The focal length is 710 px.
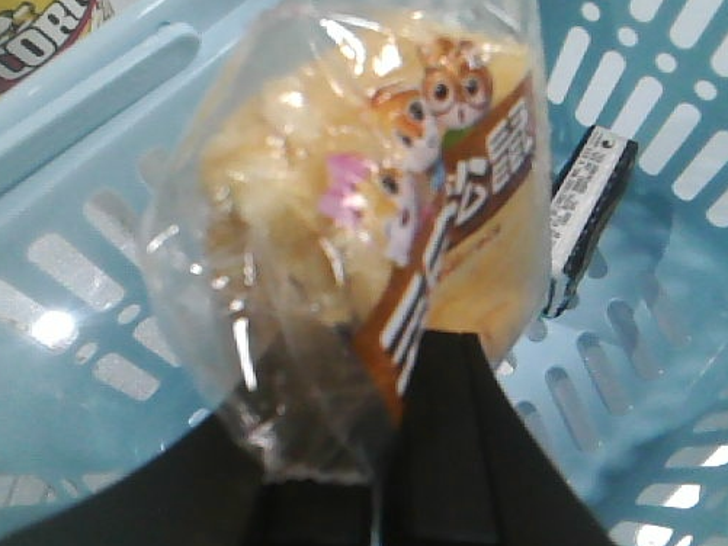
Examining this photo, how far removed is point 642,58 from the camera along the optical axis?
292 millimetres

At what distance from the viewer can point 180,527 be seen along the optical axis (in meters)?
0.070

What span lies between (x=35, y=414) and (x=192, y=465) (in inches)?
7.13

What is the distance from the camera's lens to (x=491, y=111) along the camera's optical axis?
12.6cm

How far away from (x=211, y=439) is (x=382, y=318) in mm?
25

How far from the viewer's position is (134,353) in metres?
0.287

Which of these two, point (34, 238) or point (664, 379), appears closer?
point (34, 238)

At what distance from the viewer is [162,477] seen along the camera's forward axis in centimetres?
7.8

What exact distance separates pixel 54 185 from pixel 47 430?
9.1 cm

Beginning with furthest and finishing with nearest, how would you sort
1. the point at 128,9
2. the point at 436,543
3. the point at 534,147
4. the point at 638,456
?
the point at 638,456, the point at 128,9, the point at 534,147, the point at 436,543

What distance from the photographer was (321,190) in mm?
95

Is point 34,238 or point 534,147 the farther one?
point 34,238

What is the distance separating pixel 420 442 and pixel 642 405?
268 mm

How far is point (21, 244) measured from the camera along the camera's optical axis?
0.657 ft

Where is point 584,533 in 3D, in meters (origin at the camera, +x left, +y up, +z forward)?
(-0.022, -0.026, 0.073)

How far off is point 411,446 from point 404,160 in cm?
4.3

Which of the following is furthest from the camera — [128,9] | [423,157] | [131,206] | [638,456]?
[638,456]

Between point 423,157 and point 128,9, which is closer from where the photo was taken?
point 423,157

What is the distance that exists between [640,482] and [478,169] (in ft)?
0.727

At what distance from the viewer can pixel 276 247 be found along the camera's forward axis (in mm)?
91

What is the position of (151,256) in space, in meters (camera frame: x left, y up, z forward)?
(0.032, 0.003, 0.110)

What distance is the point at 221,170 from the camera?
0.323 feet

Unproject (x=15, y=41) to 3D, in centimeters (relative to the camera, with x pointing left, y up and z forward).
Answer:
(14.7, 9.8, 30.1)
